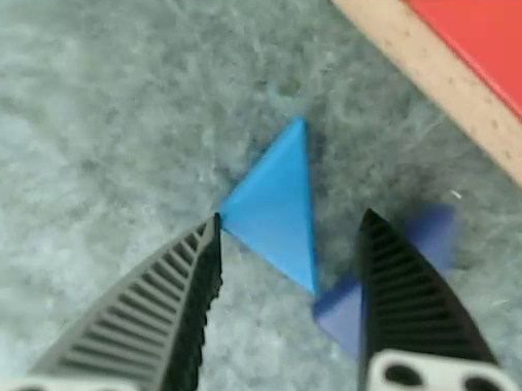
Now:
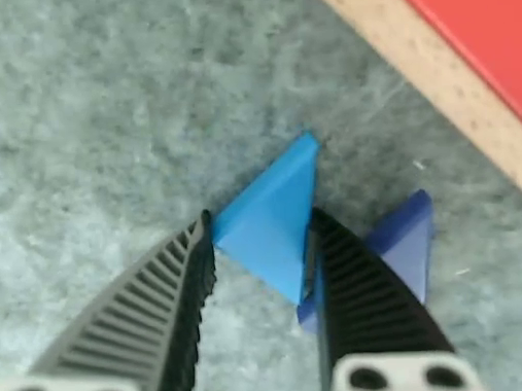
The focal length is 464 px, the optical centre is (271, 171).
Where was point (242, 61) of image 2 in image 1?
[300, 93]
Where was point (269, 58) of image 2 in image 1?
[323, 91]
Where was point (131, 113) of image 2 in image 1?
[199, 136]
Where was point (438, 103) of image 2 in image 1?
[474, 134]
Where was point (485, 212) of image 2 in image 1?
[520, 242]
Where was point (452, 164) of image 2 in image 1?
[488, 194]
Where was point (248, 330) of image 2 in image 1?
[289, 349]
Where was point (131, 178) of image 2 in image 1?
[194, 194]
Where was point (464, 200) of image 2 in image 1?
[500, 229]
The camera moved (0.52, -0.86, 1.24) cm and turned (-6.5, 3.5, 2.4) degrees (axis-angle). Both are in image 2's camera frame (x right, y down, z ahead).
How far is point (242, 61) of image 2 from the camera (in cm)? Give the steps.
Same point in image 1: (300, 93)
Lens distortion: small
Without the rotation = (300, 93) rotated by (6.5, -3.5, -2.4) degrees = (267, 37)
Parallax in x = 267 − 242 = 25 px
Pixels from centre = 267 − 271 = -4 px
Depth = (focal length × move right − pixels from centre × move ahead) ÷ parallax = (464 × 0.52 − (-4) × 1.24) ÷ 25 = (241.28 − (-4.96)) ÷ 25 = 246.24 ÷ 25 = 9.8 cm
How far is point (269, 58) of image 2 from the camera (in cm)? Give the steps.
Same point in image 1: (323, 91)
Lens distortion: small
Without the rotation = (323, 91) rotated by (6.5, -3.5, -2.4) degrees = (291, 34)
Parallax in y = 34 − 58 = -24 px
Pixels from centre = 34 − 171 = -137 px
Depth = (focal length × move down − pixels from centre × move ahead) ÷ parallax = (464 × (-0.86) − (-137) × 1.24) ÷ (-24) = (-399.04 − (-169.88)) ÷ (-24) = -229.16 ÷ (-24) = 9.5 cm
